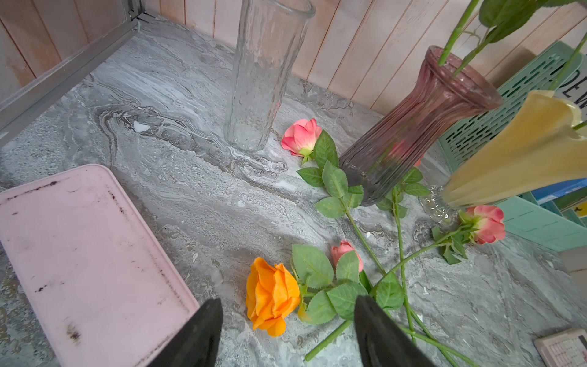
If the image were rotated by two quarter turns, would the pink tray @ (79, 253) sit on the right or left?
right
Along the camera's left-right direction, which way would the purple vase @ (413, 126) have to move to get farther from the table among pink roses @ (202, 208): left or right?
right
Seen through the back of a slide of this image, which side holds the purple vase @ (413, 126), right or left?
left
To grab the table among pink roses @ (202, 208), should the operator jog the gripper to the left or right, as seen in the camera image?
left
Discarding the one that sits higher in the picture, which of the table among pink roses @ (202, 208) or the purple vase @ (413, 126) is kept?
the table among pink roses
